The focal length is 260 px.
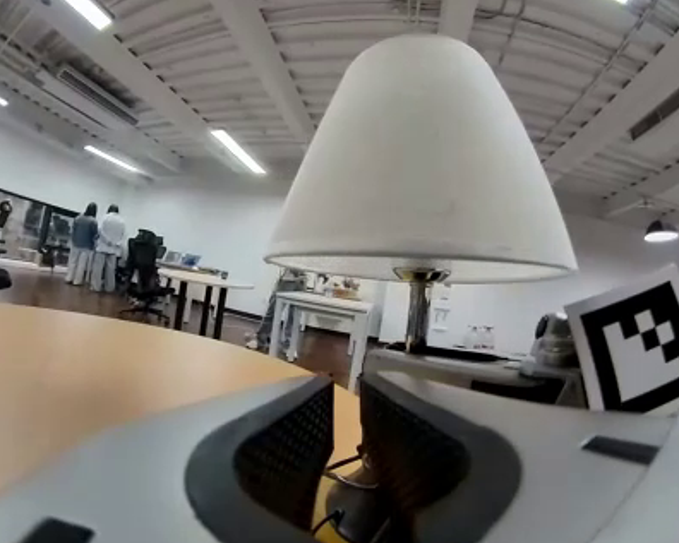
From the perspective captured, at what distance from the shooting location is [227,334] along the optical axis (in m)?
2.935

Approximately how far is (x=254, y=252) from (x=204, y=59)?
9.332 feet

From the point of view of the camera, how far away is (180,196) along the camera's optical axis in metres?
4.287

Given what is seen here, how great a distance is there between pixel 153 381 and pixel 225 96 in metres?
3.310

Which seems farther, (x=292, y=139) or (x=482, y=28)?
(x=292, y=139)

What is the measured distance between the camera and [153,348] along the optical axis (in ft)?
1.464

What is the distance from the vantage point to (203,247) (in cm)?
420.0

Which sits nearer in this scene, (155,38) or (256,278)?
(155,38)

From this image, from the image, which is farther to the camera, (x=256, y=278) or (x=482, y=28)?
(x=256, y=278)

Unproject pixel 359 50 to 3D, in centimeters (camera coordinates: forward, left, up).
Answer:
(172.8, -16.9, 187.1)

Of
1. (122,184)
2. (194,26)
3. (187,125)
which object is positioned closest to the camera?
(194,26)

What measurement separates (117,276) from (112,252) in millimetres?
421

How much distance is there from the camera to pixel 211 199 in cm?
421.2

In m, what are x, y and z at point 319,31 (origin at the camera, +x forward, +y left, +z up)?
(1.569, 0.162, 1.932)

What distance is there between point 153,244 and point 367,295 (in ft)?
9.733

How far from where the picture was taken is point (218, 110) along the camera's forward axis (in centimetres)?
281.2

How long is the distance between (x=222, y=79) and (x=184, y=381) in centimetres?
308.7

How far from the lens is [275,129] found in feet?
10.523

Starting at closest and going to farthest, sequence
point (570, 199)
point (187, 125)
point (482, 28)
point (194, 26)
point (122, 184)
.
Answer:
point (482, 28) → point (194, 26) → point (187, 125) → point (570, 199) → point (122, 184)

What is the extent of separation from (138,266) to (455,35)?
11.731 feet

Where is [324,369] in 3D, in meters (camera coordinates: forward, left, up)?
(2.517, 0.144, -0.983)

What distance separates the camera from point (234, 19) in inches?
48.76

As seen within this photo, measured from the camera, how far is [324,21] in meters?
1.464
